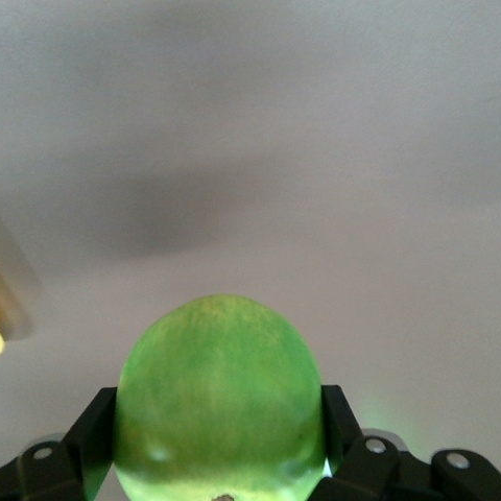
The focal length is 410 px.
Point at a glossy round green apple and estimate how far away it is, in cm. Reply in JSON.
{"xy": [218, 402], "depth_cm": 12.3}
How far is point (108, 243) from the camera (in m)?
0.404
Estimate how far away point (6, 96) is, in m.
0.321
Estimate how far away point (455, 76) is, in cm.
30.0
